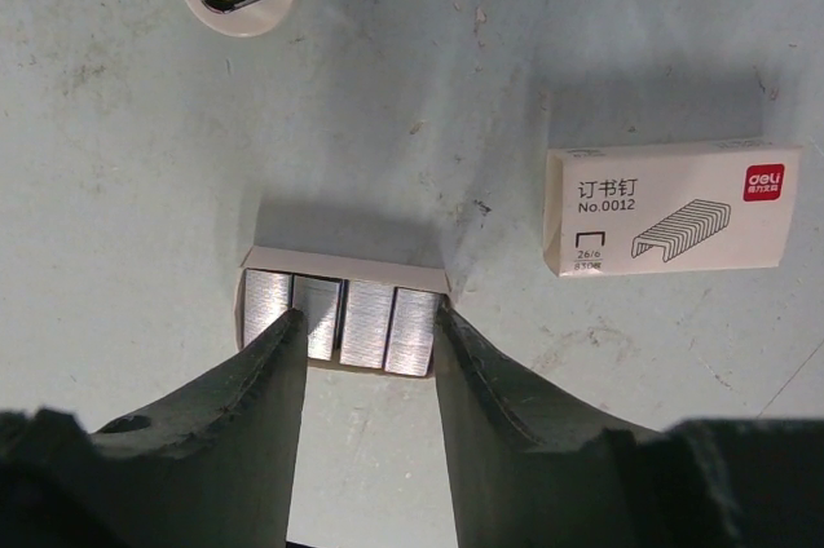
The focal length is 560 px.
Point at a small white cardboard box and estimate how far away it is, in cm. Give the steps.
Position in the image: (670, 207)
Edges: (669, 144), (676, 271)
Apparent size = √((676 − 669)² + (271 − 144)²) = 127 px
Physical size ≈ 3.1 cm
Depth = focal length × physical size / apparent size = 560 × 3.1 / 127 = 13.7 cm
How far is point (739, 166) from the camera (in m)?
0.126
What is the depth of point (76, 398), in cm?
18.1
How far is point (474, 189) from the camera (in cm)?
14.7
